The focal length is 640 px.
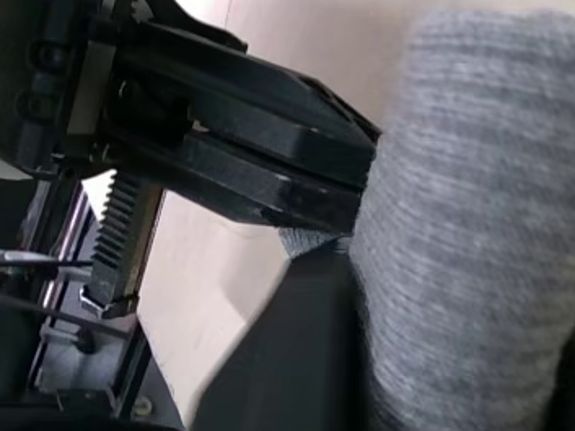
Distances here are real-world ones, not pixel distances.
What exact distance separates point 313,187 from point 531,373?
0.06 metres

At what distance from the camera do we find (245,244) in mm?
192

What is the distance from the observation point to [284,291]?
0.239 ft

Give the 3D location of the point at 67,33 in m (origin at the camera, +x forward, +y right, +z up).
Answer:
(0.123, -0.041, 0.034)

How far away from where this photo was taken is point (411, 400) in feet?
0.20

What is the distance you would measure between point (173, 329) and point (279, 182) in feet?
0.41

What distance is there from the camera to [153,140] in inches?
5.15

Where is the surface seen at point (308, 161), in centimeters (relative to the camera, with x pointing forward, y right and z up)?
(11.2, 0.4, 0.9)

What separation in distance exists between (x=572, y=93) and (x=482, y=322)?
0.02 metres

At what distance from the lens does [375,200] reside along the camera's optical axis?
0.07 metres

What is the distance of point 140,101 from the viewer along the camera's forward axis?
13.1 centimetres

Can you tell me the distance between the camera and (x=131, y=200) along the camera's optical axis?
159mm

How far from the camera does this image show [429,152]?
2.41 inches

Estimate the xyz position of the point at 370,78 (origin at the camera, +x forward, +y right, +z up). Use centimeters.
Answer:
(15.4, 2.1, 3.4)

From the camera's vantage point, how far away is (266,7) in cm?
21.6

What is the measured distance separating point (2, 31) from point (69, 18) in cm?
1.7

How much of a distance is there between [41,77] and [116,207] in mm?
44
